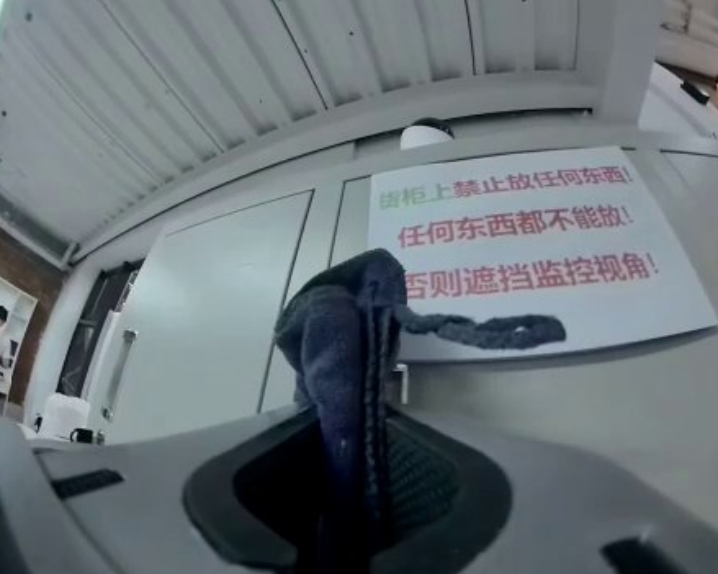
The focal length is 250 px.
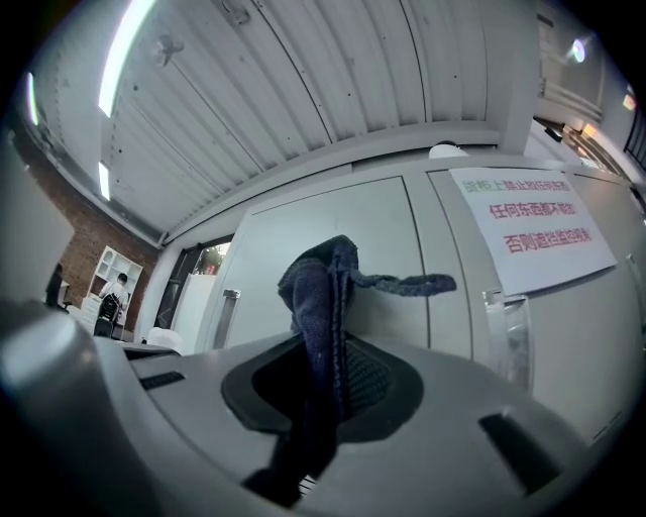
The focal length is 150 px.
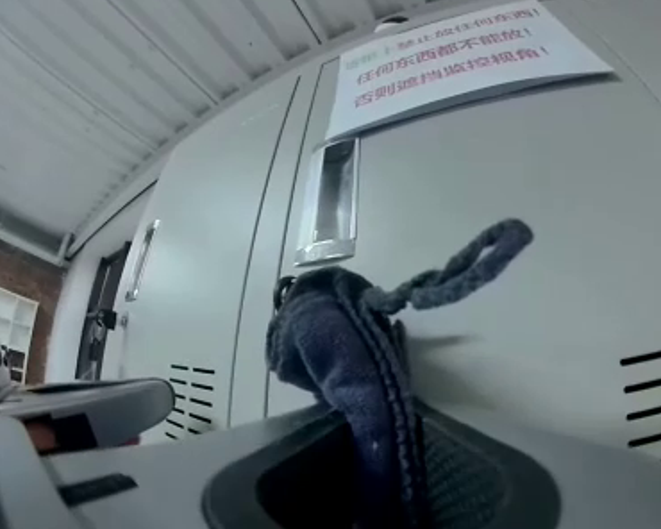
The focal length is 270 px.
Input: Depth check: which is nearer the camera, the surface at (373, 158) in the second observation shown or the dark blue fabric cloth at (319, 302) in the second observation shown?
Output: The dark blue fabric cloth at (319, 302) in the second observation shown
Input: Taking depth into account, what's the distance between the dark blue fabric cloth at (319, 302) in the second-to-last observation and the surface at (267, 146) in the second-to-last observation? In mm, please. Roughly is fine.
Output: 1493 millimeters
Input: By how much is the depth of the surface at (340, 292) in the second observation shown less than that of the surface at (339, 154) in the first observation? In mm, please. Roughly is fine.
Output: 964 millimeters
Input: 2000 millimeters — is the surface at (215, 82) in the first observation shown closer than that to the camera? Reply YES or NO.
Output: YES
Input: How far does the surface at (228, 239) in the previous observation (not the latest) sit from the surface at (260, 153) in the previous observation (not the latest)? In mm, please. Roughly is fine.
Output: 1296 millimeters
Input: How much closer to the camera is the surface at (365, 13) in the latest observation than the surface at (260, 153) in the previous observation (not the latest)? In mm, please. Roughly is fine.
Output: 251 millimeters
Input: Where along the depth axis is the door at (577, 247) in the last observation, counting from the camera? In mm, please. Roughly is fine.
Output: 90 millimeters
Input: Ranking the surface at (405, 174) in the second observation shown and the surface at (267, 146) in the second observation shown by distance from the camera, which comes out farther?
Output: The surface at (267, 146) in the second observation shown
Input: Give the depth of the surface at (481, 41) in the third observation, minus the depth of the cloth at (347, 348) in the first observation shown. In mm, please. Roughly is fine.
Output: 74 millimeters
